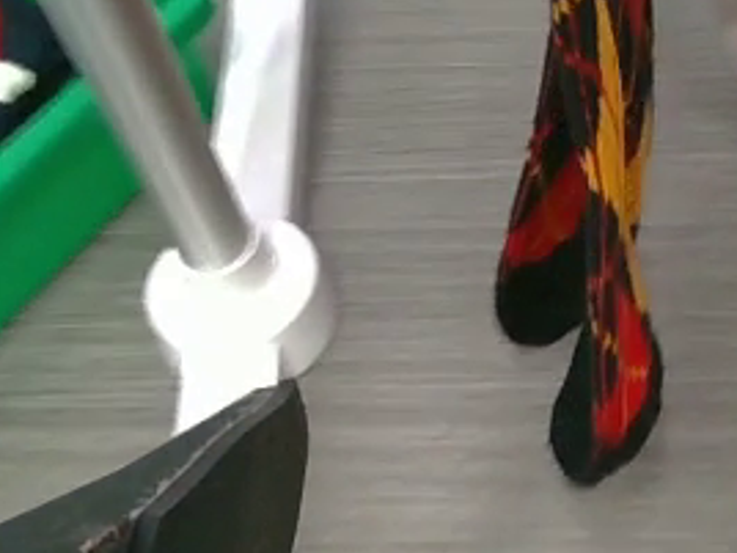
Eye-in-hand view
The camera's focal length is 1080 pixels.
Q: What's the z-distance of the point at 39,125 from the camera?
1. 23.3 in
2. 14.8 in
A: 2
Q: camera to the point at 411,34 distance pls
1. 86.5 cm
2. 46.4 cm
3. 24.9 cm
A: 2
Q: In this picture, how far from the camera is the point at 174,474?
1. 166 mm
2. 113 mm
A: 2
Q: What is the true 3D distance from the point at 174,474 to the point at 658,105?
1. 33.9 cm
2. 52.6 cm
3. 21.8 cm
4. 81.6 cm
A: 1
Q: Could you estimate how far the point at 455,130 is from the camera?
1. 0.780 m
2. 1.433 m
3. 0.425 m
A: 3
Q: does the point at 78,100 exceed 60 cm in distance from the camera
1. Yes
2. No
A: 2
